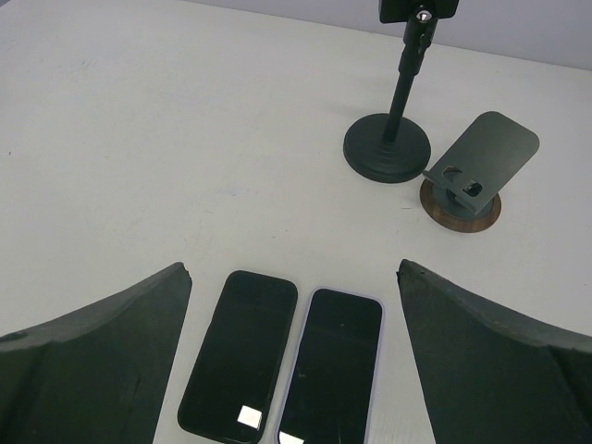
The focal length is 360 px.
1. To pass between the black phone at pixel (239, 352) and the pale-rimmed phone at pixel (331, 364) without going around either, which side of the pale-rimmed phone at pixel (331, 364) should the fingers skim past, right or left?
left
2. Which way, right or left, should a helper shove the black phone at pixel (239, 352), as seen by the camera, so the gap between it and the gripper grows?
left
